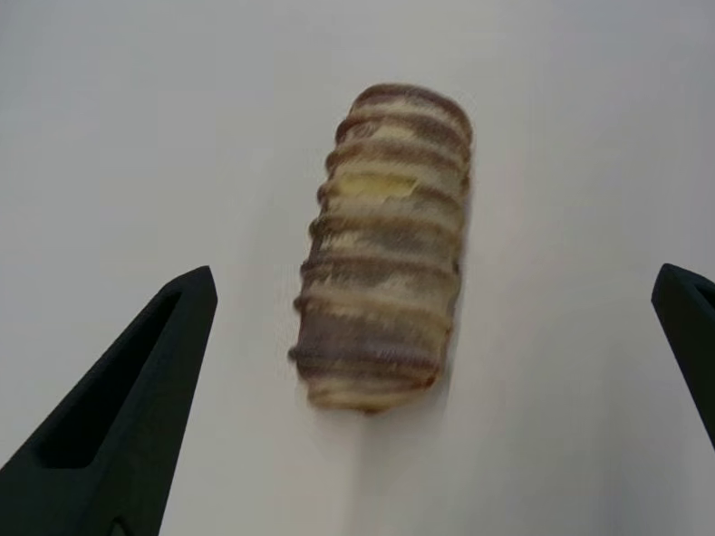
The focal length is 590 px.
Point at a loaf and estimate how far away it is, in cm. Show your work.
Location: (382, 247)
Endpoints: (358, 410), (411, 85)
Span in pixels = √((411 − 358)² + (410 − 85)²) = 329 px
Physical span ≈ 14.4 cm
Distance = focal length × physical span / span in pixels = 590 × 14.4 / 329 = 25.8 cm
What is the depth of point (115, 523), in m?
0.07
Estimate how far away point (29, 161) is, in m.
0.33
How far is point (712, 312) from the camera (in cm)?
10.2
